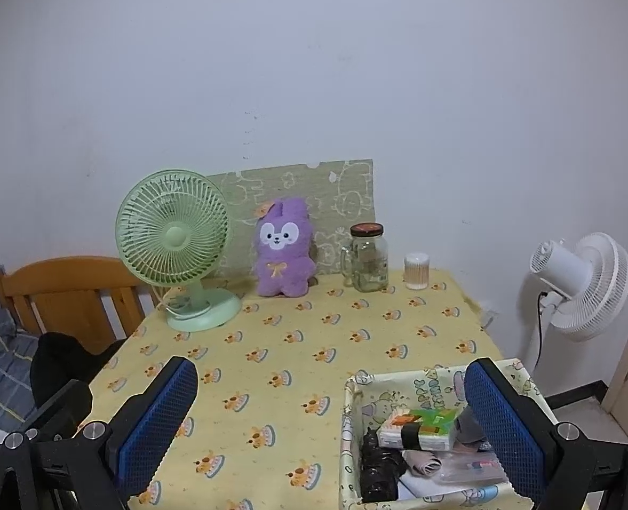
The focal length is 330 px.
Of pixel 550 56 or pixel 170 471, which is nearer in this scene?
pixel 170 471

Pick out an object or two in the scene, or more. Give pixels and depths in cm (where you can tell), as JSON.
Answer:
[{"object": "soft fabric basket", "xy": [354, 455], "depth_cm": 23.9}, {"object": "green desk fan", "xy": [178, 242], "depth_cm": 52.7}, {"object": "small swab container", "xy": [416, 270], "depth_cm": 68.8}, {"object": "glass jar", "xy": [368, 256]}, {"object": "white floor fan", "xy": [583, 285], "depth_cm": 59.1}, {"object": "purple plush rabbit", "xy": [283, 250], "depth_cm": 71.2}]

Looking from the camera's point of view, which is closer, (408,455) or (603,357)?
(408,455)

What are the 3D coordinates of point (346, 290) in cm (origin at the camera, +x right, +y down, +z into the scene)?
(7.2, 8.0, 73.6)

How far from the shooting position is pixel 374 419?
0.33m

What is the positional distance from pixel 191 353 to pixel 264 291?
0.790 feet

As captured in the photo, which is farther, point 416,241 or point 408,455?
point 416,241

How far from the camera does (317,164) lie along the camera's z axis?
74.9 centimetres

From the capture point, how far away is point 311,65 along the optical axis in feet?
2.20

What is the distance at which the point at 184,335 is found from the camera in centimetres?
61.5

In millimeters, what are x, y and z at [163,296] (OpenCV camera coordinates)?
(-419, 111, 840)

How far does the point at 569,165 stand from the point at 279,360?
0.89 meters

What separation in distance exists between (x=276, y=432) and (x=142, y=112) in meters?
0.80

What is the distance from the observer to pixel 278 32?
643 millimetres

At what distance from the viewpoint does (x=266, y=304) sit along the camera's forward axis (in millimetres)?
707

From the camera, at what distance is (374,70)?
2.185ft

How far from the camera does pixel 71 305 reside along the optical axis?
887 mm

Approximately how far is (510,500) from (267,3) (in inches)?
37.47
